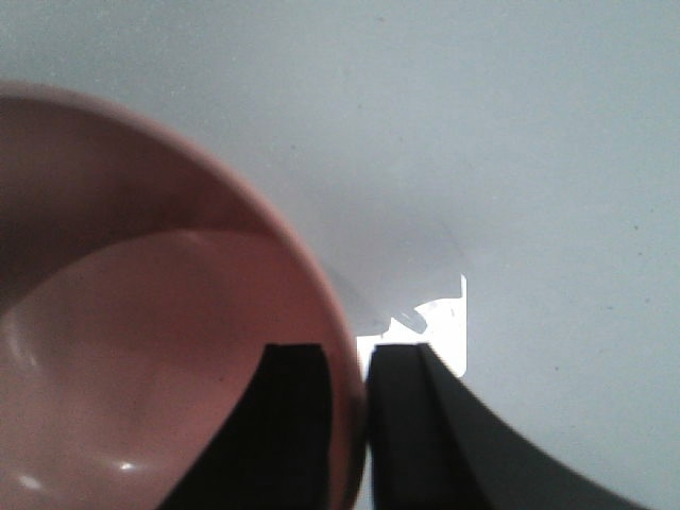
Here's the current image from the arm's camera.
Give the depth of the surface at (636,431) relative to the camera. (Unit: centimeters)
19.0 cm

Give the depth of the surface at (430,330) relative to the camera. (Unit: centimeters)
18.0 cm

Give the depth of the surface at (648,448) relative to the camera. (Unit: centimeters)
19.1 cm

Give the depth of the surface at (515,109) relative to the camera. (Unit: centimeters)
17.3 cm

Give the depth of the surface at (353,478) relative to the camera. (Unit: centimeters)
10.9 cm

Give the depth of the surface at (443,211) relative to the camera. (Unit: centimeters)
17.6 cm

